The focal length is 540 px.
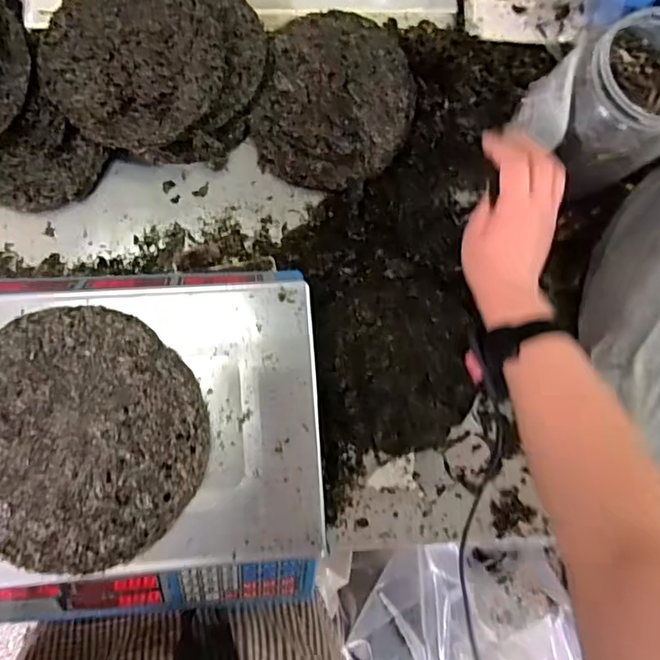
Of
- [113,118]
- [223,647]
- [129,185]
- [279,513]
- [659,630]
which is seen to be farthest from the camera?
[129,185]

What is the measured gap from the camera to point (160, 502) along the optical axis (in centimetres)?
41.6

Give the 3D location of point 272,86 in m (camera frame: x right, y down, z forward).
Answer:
(-0.070, -0.288, 0.620)

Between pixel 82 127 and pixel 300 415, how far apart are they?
394mm

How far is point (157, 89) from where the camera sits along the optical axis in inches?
22.00

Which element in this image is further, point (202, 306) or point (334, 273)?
point (334, 273)

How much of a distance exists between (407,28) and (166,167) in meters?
0.345

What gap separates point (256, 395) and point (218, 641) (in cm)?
23.9

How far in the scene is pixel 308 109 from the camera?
62.0 cm

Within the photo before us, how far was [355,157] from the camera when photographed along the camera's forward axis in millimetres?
637

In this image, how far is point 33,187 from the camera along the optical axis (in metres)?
0.581

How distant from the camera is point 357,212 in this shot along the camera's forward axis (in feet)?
2.104

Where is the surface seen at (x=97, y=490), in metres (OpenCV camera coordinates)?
(-0.183, 0.125, 0.409)

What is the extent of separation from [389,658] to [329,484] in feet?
1.785

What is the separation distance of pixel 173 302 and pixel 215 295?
35mm

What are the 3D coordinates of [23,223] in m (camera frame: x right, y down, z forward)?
(-0.361, -0.125, 0.595)

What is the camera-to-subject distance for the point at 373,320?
64.5 cm

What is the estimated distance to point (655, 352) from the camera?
520 mm

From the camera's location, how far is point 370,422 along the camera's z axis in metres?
0.645

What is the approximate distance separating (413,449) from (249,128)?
43.2 cm

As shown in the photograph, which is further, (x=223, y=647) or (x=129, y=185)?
(x=129, y=185)

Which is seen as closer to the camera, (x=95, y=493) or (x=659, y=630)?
(x=659, y=630)

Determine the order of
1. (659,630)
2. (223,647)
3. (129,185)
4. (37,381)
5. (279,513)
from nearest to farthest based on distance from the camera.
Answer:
(659,630) → (37,381) → (279,513) → (223,647) → (129,185)
